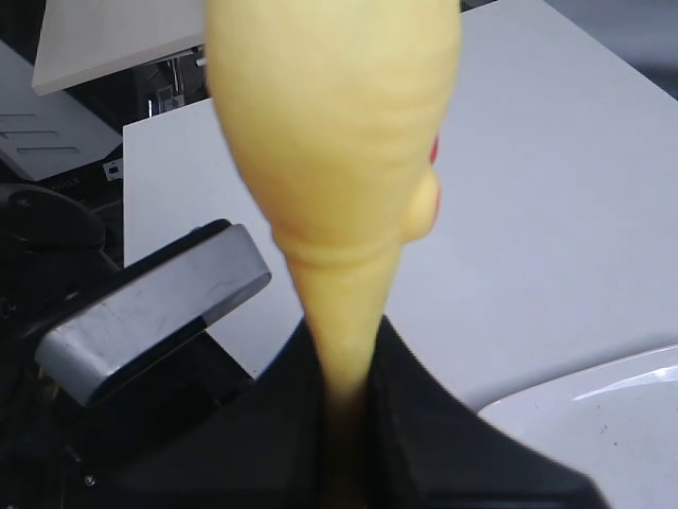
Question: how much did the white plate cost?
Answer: can't tell from a photo

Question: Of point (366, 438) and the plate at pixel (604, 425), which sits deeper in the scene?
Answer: The plate at pixel (604, 425)

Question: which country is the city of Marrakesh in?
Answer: Morocco

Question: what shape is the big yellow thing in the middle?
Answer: It's long and rounded, wide at the top and tapering to a narrow end at the bottom.

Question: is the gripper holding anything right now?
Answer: There's a yellow object right in front of the camera near the gripper, but I can't tell for sure whether it's gripped.

